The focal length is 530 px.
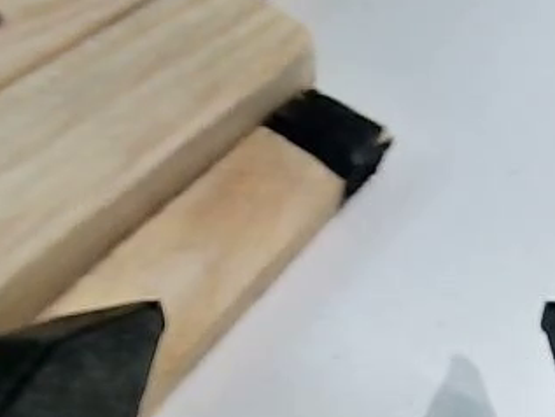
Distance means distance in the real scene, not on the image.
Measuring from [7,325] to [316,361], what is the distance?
0.06m

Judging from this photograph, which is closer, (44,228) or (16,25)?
(44,228)

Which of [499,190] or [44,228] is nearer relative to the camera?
[44,228]

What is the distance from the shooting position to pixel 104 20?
135mm

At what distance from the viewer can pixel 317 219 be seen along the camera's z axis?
126mm

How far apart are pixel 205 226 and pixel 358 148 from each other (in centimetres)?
4.2

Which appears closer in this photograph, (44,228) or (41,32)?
(44,228)

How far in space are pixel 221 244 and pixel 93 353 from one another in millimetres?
44

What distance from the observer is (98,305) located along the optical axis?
10.7cm

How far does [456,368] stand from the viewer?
10.4cm

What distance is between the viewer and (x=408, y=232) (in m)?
0.13

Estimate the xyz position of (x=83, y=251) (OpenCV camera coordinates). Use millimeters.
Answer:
(-37, 9, 107)

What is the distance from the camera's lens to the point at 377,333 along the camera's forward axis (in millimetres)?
111

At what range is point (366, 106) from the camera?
151 mm

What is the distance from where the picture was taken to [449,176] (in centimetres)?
13.6

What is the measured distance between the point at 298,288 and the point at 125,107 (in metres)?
0.05

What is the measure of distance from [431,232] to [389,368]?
3.6 centimetres

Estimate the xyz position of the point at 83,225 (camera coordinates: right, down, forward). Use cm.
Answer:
(-3.6, 0.4, 10.4)

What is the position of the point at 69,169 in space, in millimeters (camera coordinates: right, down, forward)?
(-39, -7, 109)

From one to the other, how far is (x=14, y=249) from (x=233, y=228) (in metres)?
0.04

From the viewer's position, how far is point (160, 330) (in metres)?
0.10
